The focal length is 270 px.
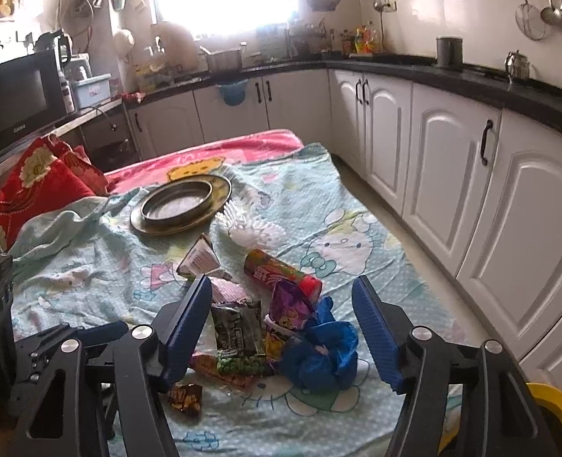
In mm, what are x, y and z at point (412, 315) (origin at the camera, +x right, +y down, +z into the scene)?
(133, 91, 238)

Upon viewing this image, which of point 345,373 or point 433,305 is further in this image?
point 433,305

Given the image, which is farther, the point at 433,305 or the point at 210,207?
the point at 210,207

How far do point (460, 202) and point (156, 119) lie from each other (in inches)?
63.61

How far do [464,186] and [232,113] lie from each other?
1307 millimetres

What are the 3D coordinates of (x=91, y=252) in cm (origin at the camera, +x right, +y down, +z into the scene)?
(-34.3, 4.7, 38.9)

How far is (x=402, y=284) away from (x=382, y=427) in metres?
0.16

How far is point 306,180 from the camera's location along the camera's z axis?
47.4cm

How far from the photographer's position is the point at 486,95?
0.45m

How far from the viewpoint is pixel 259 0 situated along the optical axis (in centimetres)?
147.7

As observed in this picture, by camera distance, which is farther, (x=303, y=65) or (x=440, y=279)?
(x=303, y=65)

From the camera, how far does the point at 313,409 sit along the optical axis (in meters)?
0.18

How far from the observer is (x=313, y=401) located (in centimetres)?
18.8

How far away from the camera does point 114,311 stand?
27.8 cm

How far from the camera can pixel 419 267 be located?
97.4cm

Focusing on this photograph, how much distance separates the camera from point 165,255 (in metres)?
0.36

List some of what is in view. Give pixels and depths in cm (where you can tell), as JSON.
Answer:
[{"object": "yellow-rimmed bin", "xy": [561, 419]}, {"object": "dark wrapper", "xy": [237, 328], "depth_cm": 22.4}]

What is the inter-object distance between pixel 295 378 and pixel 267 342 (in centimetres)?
4.0
